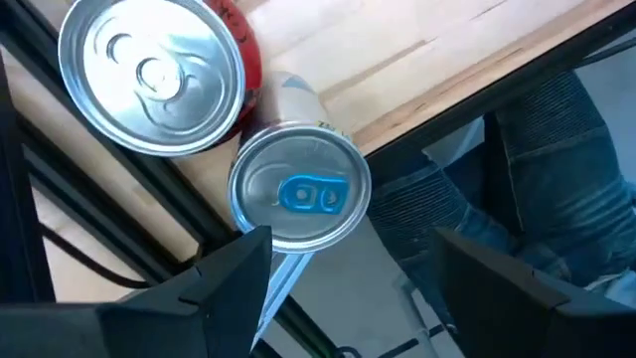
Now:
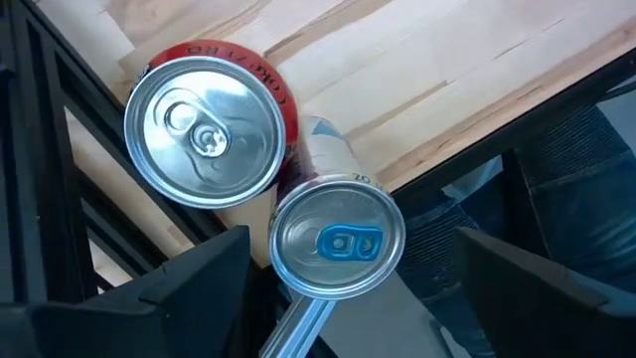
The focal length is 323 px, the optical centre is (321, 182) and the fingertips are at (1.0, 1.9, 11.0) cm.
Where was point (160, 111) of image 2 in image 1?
[101, 42]
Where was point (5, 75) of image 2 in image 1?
out of view
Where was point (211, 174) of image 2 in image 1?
[164, 118]
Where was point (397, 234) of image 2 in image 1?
[363, 185]
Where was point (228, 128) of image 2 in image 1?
[180, 65]
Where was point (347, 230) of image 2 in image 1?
[310, 181]
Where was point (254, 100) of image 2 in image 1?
[211, 36]
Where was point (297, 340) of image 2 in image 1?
[269, 297]
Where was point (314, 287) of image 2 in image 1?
[277, 238]
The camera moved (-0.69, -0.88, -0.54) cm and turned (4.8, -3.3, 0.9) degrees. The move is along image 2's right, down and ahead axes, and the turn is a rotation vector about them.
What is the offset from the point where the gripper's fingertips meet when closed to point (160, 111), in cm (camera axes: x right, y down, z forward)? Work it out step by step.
In image 1: (101, 42)
Lens distortion: small
With the camera's turn undone = (101, 42) rotated by (-4.8, 3.3, -0.9) degrees = (132, 80)
Parallax in y = 80 - 111 = -31 px
Pixels from centre = 80 - 182 = -102 px
Depth = (focal length * move down - pixels from centre * move ahead) / parallax = (323 * (-0.88) - (-102) * (-0.54)) / (-31) = (-284.24 - 55.08) / (-31) = -339.32 / (-31) = 10.9 cm
Right of the camera = (x - centre x) * depth / focal length = (160 - 321) * 10.9 / 323 = -5.4 cm
Down from the camera = (y - centre y) * depth / focal length = (111 - 182) * 10.9 / 323 = -2.4 cm
From the fingertips = (right, down, depth) - fingertips = (-5.4, -2.4, 10.9) - (1.0, 1.9, 11.0) = (-6.4, -4.3, -0.1) cm
Is that point where the fingertips would close? no
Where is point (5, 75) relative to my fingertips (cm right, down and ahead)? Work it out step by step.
In image 1: out of view, so can't triangulate
Depth by eye: about 15.0 cm
Right of the camera = (x - centre x) * depth / focal length = (5 - 321) * 15.0 / 323 = -14.7 cm
Down from the camera = (y - centre y) * depth / focal length = (75 - 182) * 15.0 / 323 = -5.0 cm
From the fingertips = (right, down, depth) - fingertips = (-14.7, -5.0, 15.0) - (1.0, 1.9, 11.0) = (-15.7, -6.9, 4.0) cm
Is that point where the fingertips would close? no
